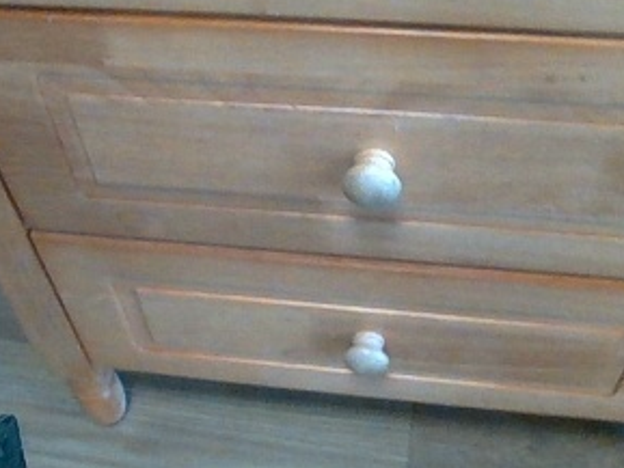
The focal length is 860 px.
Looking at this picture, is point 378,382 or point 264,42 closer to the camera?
point 264,42

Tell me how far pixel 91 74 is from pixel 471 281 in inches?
8.25

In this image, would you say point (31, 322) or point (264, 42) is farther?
point (31, 322)

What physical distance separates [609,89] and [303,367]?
0.275 metres

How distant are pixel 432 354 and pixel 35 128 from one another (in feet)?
0.834

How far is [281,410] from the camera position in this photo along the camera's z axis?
0.664 m

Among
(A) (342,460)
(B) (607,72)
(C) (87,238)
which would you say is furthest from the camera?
(A) (342,460)

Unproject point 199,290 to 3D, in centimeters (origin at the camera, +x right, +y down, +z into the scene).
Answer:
(-6.3, 3.1, 47.7)

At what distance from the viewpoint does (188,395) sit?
0.674 metres

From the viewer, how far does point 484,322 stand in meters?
0.464

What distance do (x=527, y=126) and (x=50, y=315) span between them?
31.8 cm

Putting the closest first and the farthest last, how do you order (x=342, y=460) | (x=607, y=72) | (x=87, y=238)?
(x=607, y=72), (x=87, y=238), (x=342, y=460)

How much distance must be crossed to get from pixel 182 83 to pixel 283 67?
45 millimetres

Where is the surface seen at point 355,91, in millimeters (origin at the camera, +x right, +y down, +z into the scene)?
(17, -57, 346)

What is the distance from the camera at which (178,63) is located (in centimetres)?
34.6

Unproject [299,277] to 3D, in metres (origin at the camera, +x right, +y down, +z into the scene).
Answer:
(-0.007, 0.023, 0.453)

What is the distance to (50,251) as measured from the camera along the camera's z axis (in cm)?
46.7

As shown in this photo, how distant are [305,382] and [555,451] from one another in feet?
0.700

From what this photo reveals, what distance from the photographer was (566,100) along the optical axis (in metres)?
0.335

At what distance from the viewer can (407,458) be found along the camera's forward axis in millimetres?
637

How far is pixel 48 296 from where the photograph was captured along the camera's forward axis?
0.505 meters

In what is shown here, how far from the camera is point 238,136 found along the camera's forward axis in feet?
1.230

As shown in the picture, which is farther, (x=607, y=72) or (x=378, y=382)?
(x=378, y=382)
